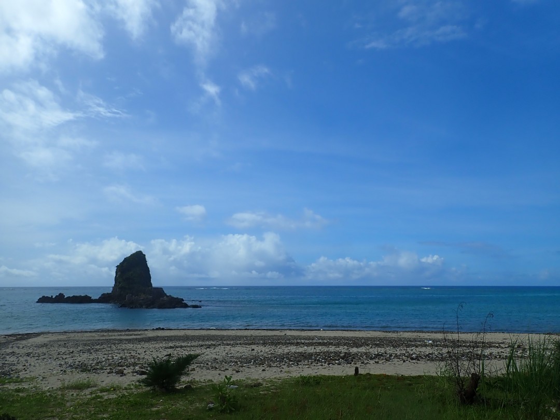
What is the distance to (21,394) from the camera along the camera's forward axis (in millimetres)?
13422

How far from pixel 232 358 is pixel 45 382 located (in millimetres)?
9562

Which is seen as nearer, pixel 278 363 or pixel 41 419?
pixel 41 419

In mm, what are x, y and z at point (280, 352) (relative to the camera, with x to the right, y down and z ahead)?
(49, 9032, 24594)

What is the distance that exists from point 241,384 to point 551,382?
9825mm

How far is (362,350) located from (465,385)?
15008 millimetres

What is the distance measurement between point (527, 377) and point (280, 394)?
6.92m

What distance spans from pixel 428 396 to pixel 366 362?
998cm

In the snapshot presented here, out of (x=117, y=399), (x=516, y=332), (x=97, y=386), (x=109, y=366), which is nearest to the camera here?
(x=117, y=399)

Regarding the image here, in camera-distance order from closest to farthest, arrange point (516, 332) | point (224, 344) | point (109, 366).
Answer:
point (109, 366) < point (224, 344) < point (516, 332)

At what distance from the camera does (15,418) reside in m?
9.71

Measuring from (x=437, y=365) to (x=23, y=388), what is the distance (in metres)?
18.2

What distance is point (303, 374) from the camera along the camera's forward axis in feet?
56.7

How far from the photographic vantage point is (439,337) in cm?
3469

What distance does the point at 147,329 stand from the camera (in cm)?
4684

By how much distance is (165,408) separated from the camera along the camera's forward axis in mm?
11203

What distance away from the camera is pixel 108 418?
10164 millimetres

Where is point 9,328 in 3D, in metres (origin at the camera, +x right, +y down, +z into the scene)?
(-34.54, 15.10, 49.41)

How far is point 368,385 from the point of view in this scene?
13.6 meters

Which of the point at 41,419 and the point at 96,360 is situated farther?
the point at 96,360

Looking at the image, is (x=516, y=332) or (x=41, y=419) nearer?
(x=41, y=419)

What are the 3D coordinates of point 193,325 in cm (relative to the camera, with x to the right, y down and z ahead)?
(-1172, 1564, 5231)

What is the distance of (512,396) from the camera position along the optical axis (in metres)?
10.1
